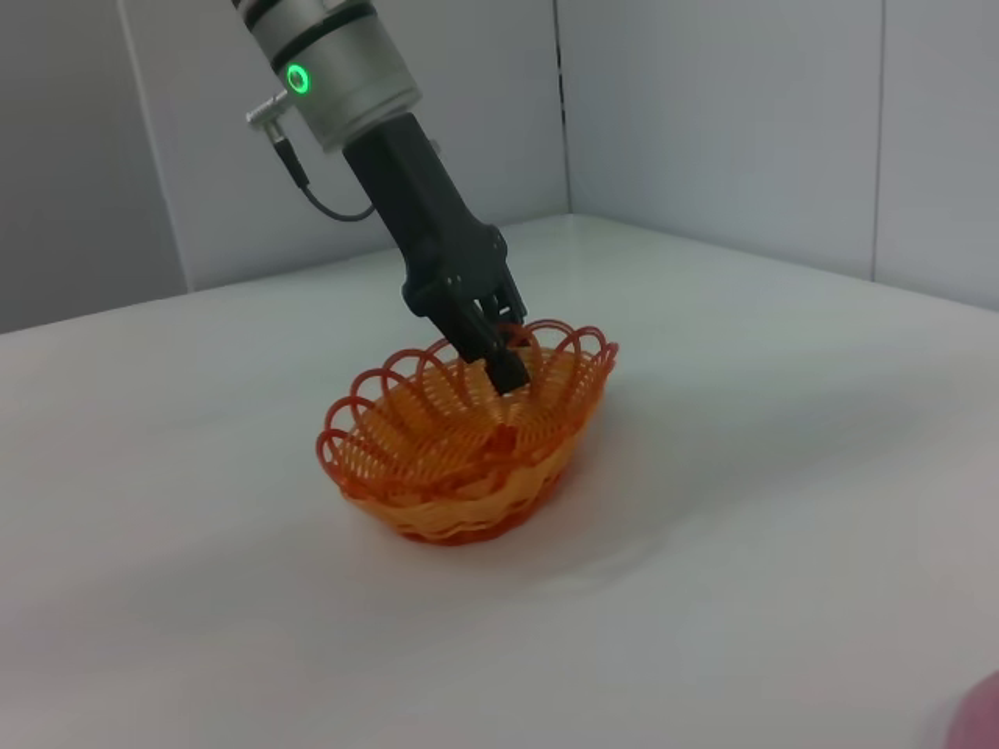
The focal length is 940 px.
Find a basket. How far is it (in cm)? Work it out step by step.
Pixel: (453, 461)
Edge pixels: (325, 469), (590, 415)
Span in pixels = √((590 - 325)² + (469 - 415)²) = 270 px
Real span ≈ 11.7 cm
Distance from the camera = focal length × real span / span in pixels = 940 × 11.7 / 270 = 40.7 cm
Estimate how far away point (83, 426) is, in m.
0.558
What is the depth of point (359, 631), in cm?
34.0
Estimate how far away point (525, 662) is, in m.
0.312
